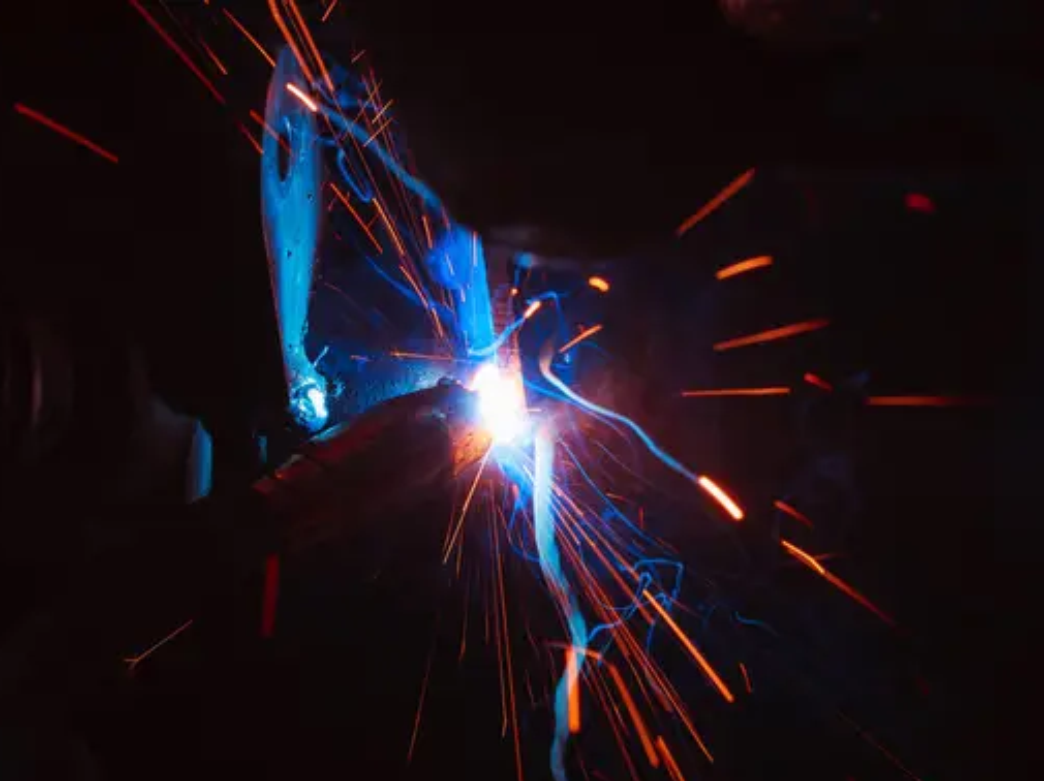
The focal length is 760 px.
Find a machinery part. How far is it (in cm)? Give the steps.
Location: (292, 234)
Edges: (284, 52), (304, 428)
Size in the image = sqrt((304 - 284)^2 + (428 - 52)^2) = 377 px
Physical size ≈ 19.0 cm
Depth = focal length * physical size / size in the image = 760 * 19.0 / 377 = 38.3 cm
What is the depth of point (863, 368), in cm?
42.1
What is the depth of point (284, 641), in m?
0.452
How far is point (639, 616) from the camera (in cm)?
47.5
